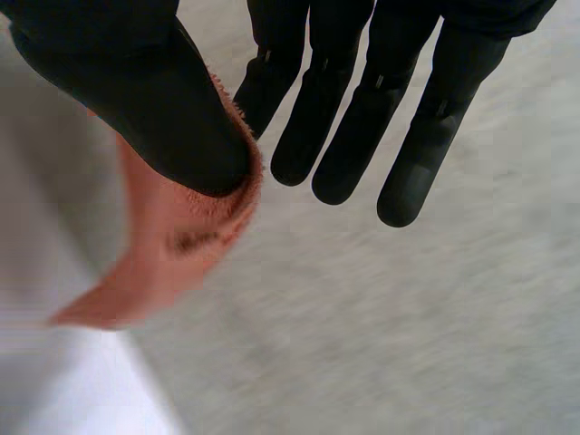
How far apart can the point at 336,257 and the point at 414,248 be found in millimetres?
100

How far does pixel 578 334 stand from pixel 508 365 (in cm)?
9.2

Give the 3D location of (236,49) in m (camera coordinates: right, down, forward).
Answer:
(-0.061, -0.200, 0.430)

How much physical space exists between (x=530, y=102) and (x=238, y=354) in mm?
485

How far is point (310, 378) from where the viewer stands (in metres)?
0.491

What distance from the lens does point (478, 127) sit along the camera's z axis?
0.409m

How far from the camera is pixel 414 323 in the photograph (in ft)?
1.553

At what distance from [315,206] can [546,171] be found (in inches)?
10.68

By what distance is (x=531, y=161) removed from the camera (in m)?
0.409

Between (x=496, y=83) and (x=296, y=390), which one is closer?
(x=496, y=83)

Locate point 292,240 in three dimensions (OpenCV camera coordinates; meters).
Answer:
(0.007, 0.035, 0.482)

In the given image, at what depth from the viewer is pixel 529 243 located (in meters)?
0.432

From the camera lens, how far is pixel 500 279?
1.468 ft

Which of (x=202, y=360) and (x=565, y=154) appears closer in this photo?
(x=565, y=154)

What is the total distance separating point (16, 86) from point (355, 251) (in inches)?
18.91

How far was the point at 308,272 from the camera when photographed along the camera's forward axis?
48.3 cm

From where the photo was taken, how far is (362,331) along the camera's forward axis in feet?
1.587

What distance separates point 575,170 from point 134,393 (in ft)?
2.112

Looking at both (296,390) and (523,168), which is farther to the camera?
(296,390)

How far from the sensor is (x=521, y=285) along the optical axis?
1.462 feet

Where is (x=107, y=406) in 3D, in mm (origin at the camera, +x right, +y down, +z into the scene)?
(-235, 252, 464)
